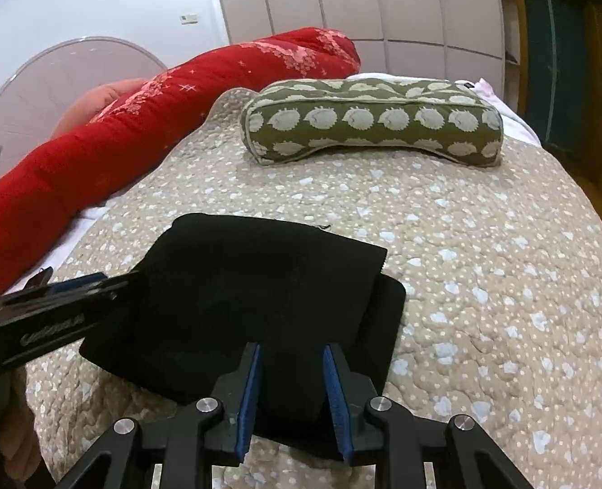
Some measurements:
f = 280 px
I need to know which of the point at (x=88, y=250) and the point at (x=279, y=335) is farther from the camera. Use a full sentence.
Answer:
Comparing how far the point at (x=88, y=250) and the point at (x=279, y=335) are from the camera, the farther is the point at (x=88, y=250).
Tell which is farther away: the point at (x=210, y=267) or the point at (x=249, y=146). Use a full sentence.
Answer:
When the point at (x=210, y=267) and the point at (x=249, y=146) are compared by camera distance, the farther is the point at (x=249, y=146).
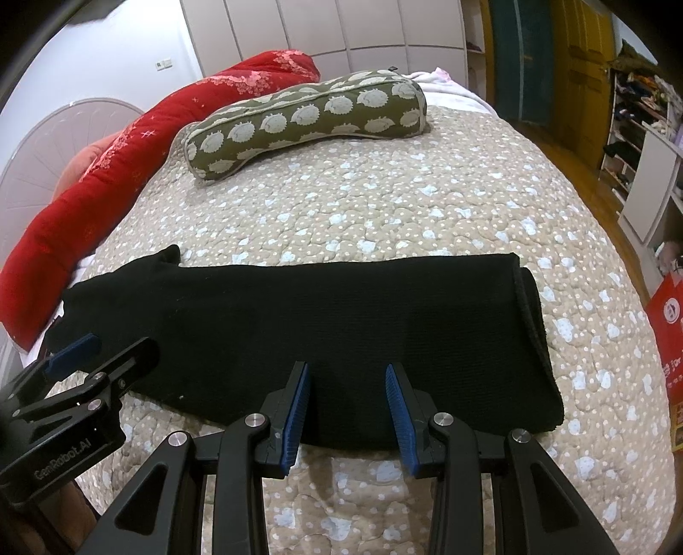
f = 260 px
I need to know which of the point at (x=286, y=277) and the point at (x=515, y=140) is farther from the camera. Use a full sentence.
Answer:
Comparing how far the point at (x=286, y=277) and the point at (x=515, y=140) are from the camera, the farther is the point at (x=515, y=140).
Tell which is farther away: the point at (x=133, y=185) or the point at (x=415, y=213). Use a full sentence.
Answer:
When the point at (x=133, y=185) and the point at (x=415, y=213) are compared by camera distance, the farther is the point at (x=133, y=185).
